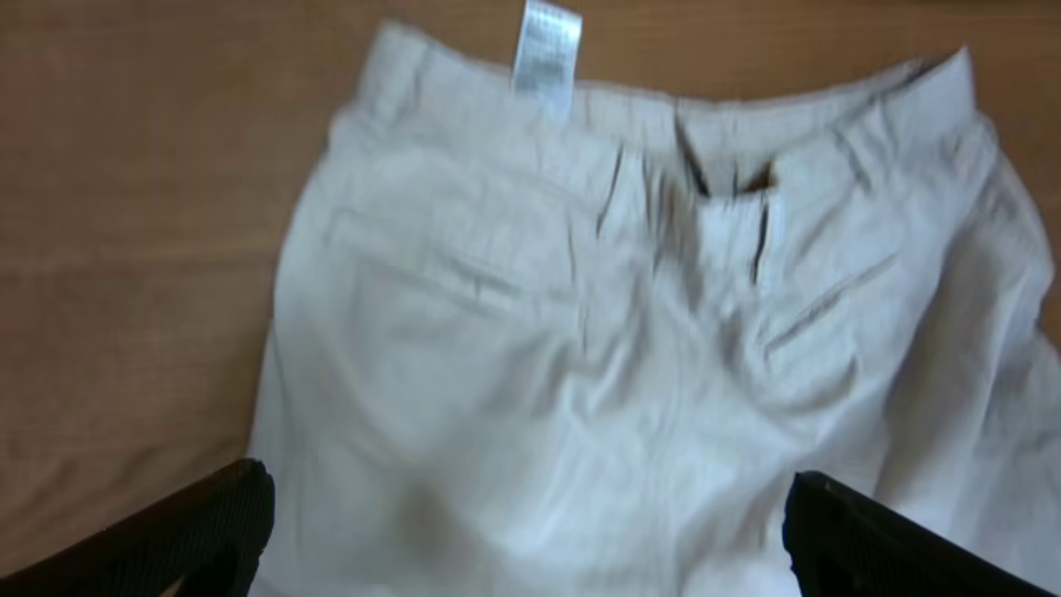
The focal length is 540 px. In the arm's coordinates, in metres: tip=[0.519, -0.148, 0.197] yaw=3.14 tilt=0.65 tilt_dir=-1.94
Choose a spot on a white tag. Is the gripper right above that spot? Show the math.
White tag: pixel (551, 32)
Spot straight below the gripper: (432, 414)
Error right in the image ~ 0.064 m
Error up in the image ~ 0.229 m
Image right, in the arm's axes = (cos(yaw), sin(yaw)) = (cos(3.14), sin(3.14)) = (-1.000, 0.002)
Image up, in the arm's axes = (-sin(yaw), cos(yaw)) = (-0.002, -1.000)
Move = error right * image right + error up * image up = 0.064 * (-1.000, 0.002) + 0.229 * (-0.002, -1.000) = (-0.064, -0.229) m
New position = tip + move = (0.519, -0.148) + (-0.064, -0.229) = (0.455, -0.377) m
Distance to move = sqrt((-0.064)**2 + (-0.229)**2) = 0.238 m
Lined up (within 0.02 m)? 0.238 >= 0.02, so no
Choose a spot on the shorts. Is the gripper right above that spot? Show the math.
Shorts: pixel (642, 305)
Spot straight below the gripper: (432, 414)
Error right in the image ~ 0.122 m
Error up in the image ~ 0.062 m
Image right, in the arm's axes = (cos(yaw), sin(yaw)) = (cos(3.14), sin(3.14)) = (-1.000, 0.002)
Image up, in the arm's axes = (-sin(yaw), cos(yaw)) = (-0.002, -1.000)
Move = error right * image right + error up * image up = 0.122 * (-1.000, 0.002) + 0.062 * (-0.002, -1.000) = (-0.122, -0.062) m
New position = tip + move = (0.519, -0.148) + (-0.122, -0.062) = (0.397, -0.210) m
Distance to move = sqrt((-0.122)**2 + (-0.062)**2) = 0.137 m
Lined up (within 0.02 m)? 0.137 >= 0.02, so no
